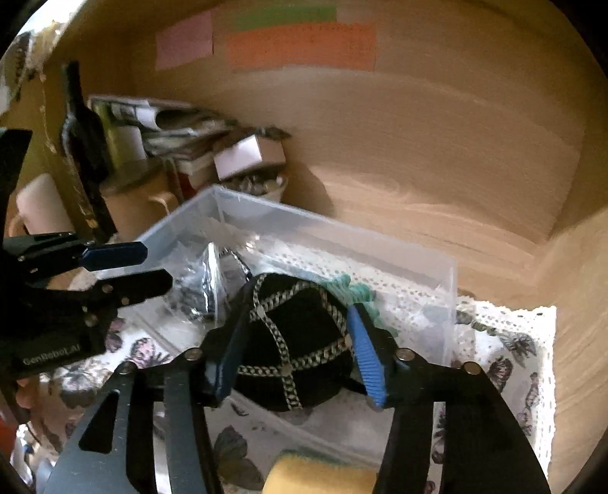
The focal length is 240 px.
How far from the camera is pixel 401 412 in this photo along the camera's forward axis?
5.2cm

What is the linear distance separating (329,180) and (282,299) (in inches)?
8.74

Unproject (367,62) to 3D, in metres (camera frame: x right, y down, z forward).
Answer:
(0.075, -0.214, 0.206)

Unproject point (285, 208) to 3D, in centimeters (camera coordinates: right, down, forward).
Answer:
(-1.7, -3.5, 21.3)

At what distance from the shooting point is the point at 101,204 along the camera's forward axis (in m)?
0.224

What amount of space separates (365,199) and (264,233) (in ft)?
0.488

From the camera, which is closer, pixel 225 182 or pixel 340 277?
pixel 340 277

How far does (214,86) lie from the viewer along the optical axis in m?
0.286

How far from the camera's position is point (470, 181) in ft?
0.788

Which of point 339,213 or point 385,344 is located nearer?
point 385,344

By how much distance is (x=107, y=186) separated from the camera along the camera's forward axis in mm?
195

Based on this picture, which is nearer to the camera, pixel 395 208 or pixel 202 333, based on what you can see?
pixel 202 333

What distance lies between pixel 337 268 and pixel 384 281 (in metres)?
0.053

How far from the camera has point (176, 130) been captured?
0.239m

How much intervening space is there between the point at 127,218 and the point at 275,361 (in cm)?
22.3

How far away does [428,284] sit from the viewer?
215 mm

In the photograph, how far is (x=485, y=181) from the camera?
0.751ft
